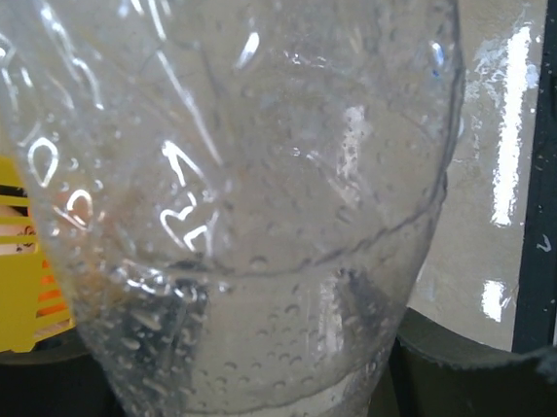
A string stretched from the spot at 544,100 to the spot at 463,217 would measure 11.5 cm.
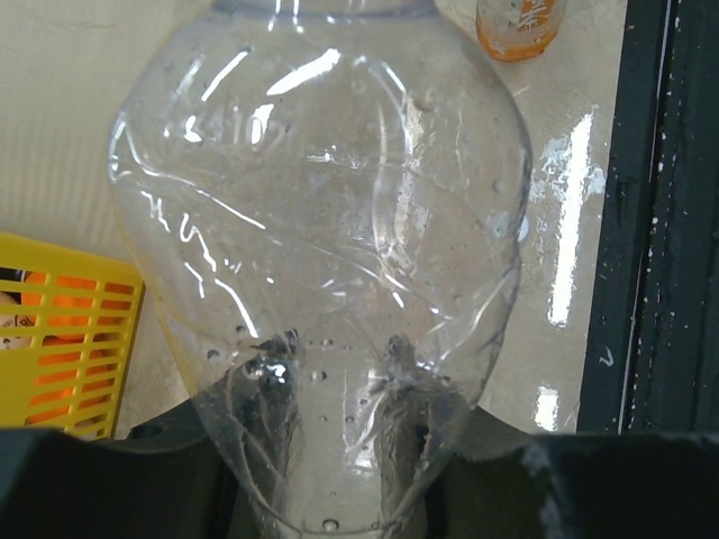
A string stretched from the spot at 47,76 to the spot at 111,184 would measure 15.6 cm.
